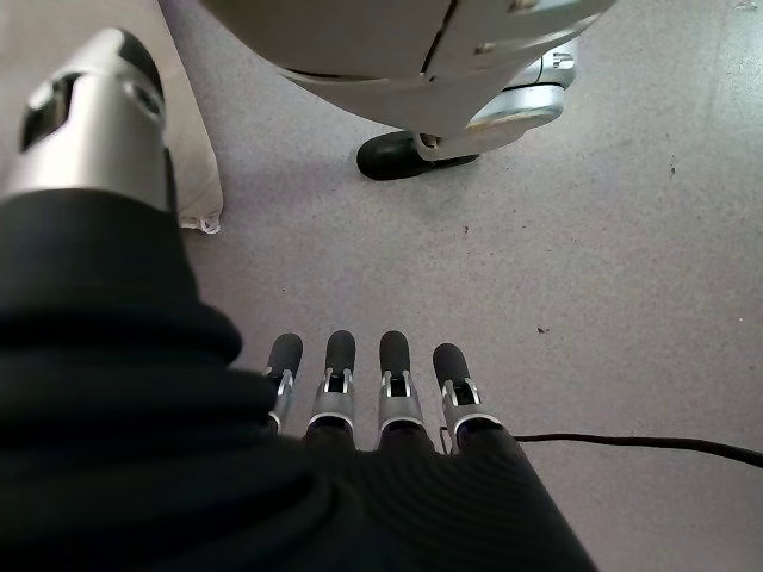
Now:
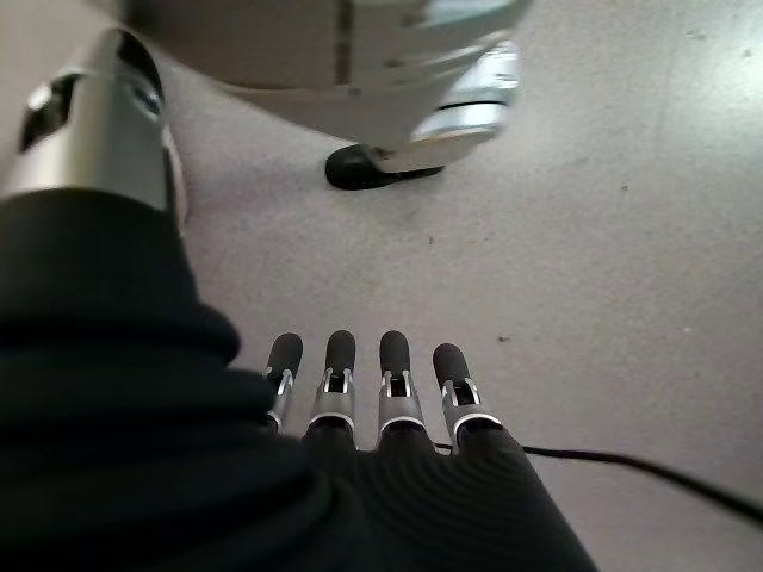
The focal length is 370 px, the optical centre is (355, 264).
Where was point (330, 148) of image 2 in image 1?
[363, 138]
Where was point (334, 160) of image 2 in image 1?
[366, 150]
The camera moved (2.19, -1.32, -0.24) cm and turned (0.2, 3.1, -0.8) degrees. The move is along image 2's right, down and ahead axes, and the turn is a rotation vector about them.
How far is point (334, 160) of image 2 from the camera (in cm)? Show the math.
Match in image 1: (366, 150)
Lens distortion: small
With the camera's turn undone = (366, 150) rotated by (-0.2, -3.1, 0.8) degrees = (348, 151)
Disparity in x = 348 - 334 = 14 px
Pixels from centre = 348 - 355 = -7 px
Depth = (focal length * move right - pixels from centre * move ahead) / disparity = (370 * 2.19 - (-7) * (-0.24)) / 14 = (810.3 - 1.68) / 14 = 808.62 / 14 = 57.8 cm
